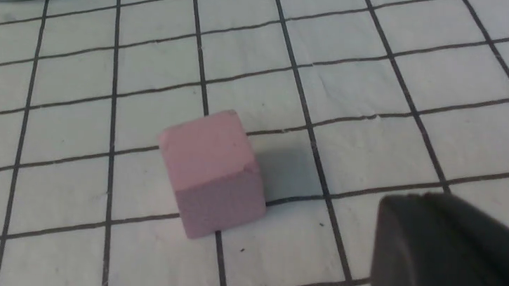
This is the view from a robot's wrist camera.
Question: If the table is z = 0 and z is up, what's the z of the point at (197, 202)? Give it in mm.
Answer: 25mm

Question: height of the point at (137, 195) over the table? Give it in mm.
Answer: 0mm

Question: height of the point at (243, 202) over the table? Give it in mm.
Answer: 16mm

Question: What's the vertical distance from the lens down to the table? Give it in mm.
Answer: 231mm

